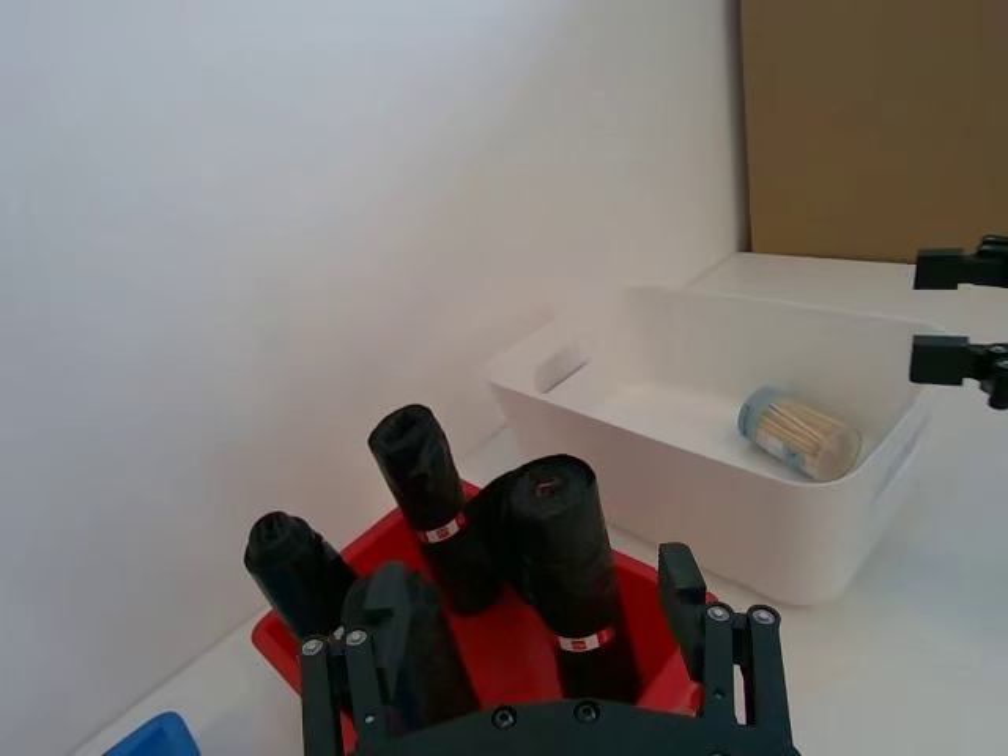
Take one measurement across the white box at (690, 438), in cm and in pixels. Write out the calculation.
Real span ≈ 28.7 cm
Edges: (506, 412), (913, 471)
Span in pixels = √((913 - 506)² + (471 - 412)²) = 411 px
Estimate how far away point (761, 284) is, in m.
0.809
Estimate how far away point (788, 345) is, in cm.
50.5
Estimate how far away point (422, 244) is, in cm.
54.7
